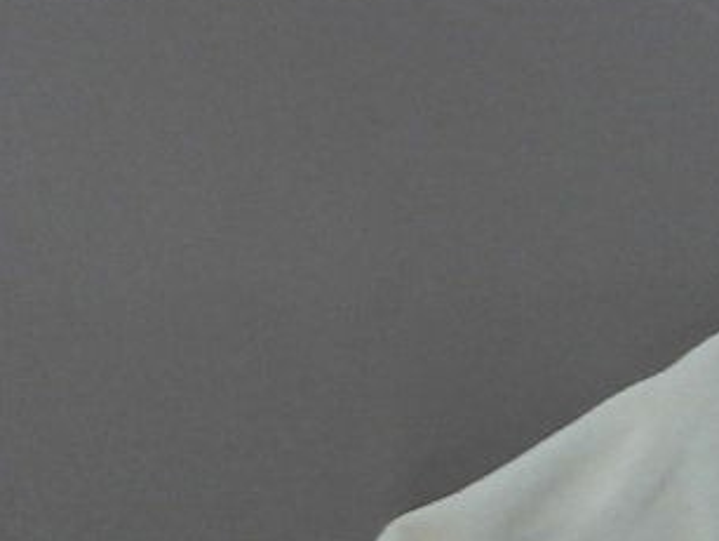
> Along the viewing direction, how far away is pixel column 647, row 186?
18.5cm.
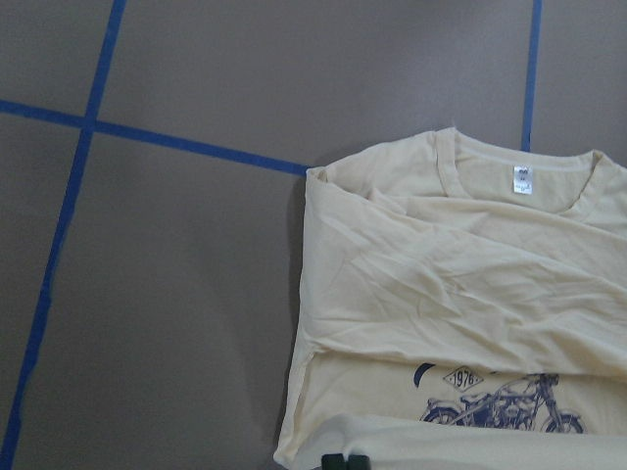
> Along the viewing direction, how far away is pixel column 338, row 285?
39.8cm.
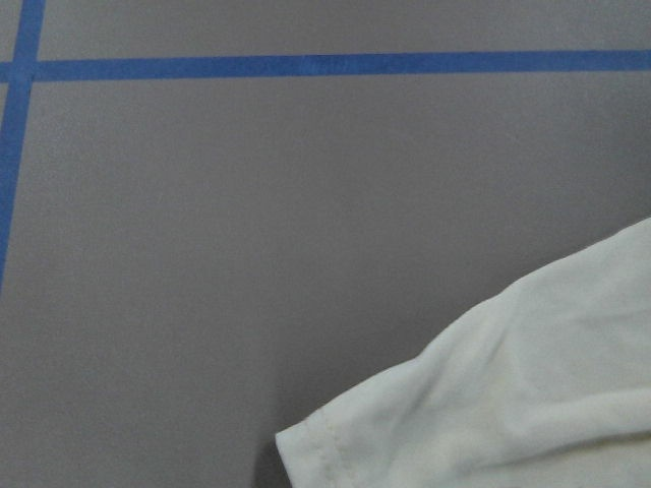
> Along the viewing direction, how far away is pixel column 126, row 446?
16.1cm.
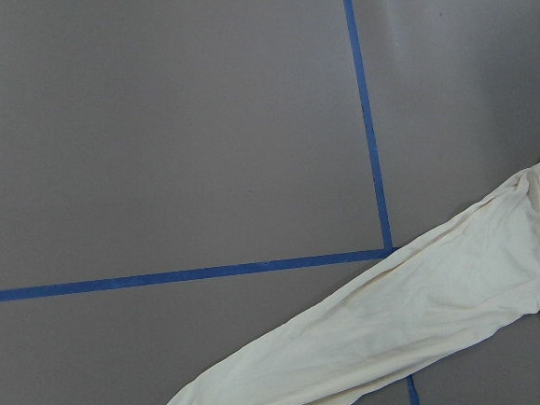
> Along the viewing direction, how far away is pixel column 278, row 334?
42.4cm.
